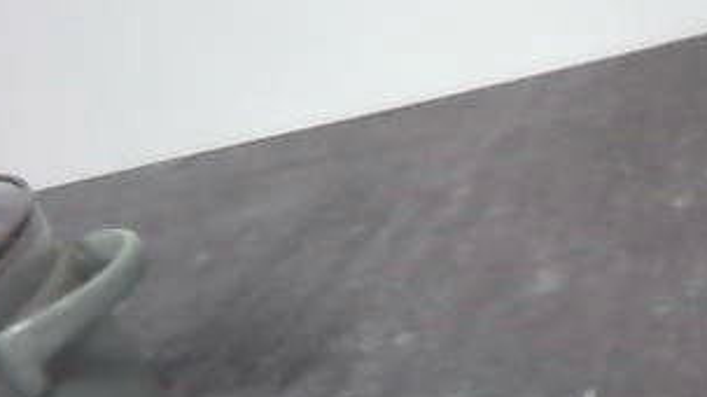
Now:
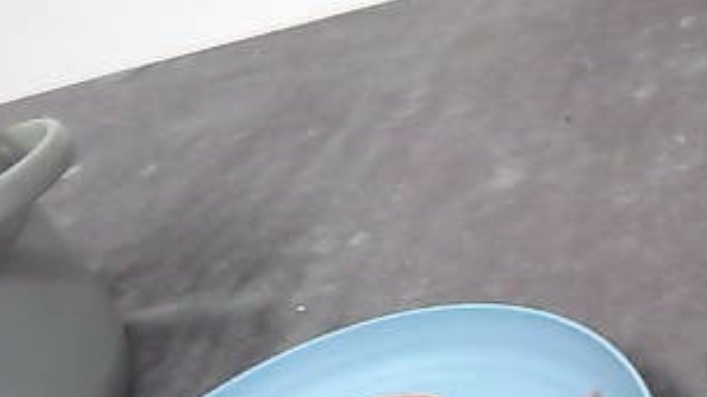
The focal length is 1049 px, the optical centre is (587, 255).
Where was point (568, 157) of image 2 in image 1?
[607, 264]
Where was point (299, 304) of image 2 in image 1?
out of view
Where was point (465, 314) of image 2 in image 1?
out of view
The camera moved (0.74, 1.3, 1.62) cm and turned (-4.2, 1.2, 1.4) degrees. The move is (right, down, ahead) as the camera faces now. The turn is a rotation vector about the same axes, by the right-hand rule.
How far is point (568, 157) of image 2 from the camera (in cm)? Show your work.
Same point in image 1: (607, 264)
Lens distortion: small
Corrected for the turn = (607, 264) rotated by (4.2, -1.2, -1.4) degrees = (584, 187)
Parallax in y = 187 - 157 = 30 px
Pixels from centre = 187 - 255 = -68 px
Depth = (focal length × move down - pixels from centre × move ahead) / parallax = (1049 × 1.3 - (-68) × 1.62) / 30 = (1363.7 - (-110.16)) / 30 = 1473.86 / 30 = 49.1 cm
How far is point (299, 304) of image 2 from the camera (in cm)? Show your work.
Same point in image 1: out of view, so can't triangulate
Depth by eye ≈ 45.5 cm
